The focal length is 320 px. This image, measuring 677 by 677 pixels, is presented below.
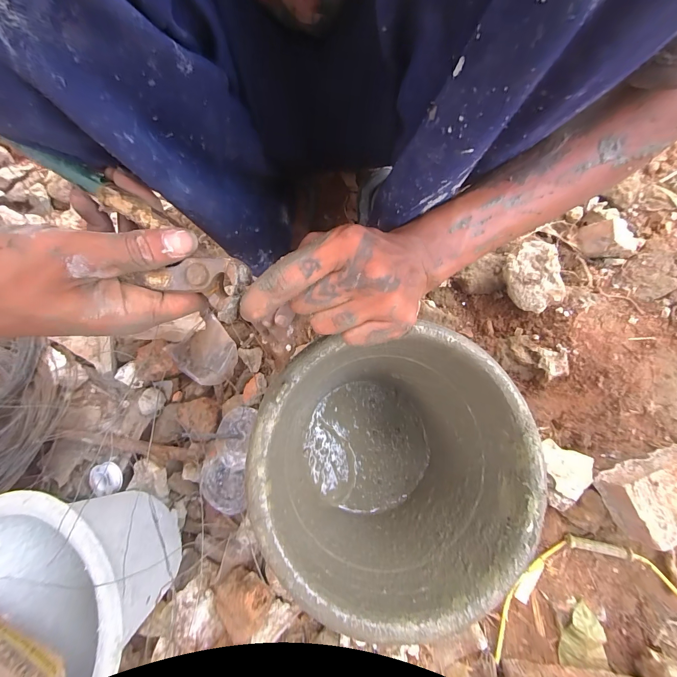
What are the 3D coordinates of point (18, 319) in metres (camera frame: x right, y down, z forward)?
(-0.166, -0.010, 0.165)

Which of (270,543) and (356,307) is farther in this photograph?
(270,543)

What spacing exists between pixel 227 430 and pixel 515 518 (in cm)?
39.5

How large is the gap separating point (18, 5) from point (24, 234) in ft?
0.30

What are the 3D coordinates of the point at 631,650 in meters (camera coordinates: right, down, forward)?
(0.376, 0.400, 0.409)

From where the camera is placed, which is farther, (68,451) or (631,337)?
(68,451)

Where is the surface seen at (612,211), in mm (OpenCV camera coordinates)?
(389, -180, 452)

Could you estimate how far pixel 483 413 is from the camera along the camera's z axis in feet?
1.21

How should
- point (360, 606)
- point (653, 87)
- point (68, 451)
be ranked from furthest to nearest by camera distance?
point (68, 451) → point (360, 606) → point (653, 87)

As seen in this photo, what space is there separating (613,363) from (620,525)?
0.690ft

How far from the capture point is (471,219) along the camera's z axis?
0.24 m

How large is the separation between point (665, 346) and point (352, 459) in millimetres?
468

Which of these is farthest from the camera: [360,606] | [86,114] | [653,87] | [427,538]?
[427,538]

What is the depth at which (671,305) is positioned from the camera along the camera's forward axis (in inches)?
17.49

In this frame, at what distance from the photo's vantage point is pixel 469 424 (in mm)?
398

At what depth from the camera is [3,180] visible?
0.65 meters

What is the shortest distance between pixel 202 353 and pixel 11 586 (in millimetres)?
374

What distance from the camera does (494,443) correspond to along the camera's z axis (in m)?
0.36

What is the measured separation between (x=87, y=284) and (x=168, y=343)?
0.39 m

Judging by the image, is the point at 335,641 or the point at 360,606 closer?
the point at 360,606

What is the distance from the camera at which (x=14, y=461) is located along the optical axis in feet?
1.49

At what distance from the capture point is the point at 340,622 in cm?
26.6

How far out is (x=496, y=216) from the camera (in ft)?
0.79
